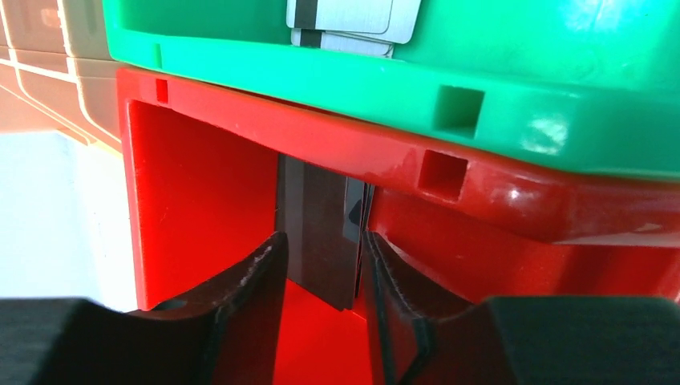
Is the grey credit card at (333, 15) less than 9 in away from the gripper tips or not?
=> yep
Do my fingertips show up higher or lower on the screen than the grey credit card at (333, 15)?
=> lower
